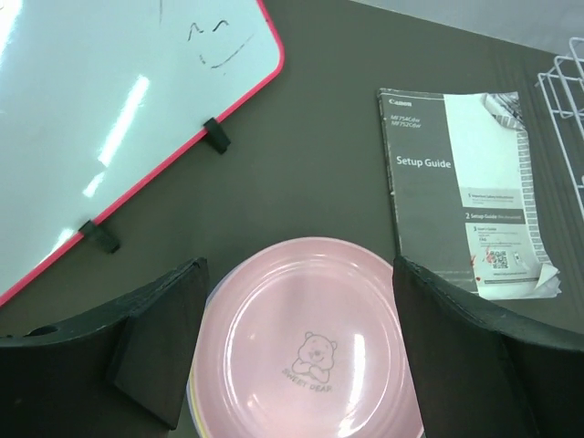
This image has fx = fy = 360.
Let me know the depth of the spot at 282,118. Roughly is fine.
~40 cm
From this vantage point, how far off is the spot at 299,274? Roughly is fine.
~31 cm
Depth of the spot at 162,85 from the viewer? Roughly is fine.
~32 cm
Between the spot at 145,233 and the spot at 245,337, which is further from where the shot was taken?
the spot at 145,233
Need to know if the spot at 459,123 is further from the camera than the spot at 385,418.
yes
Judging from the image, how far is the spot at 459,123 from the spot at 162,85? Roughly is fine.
~35 cm
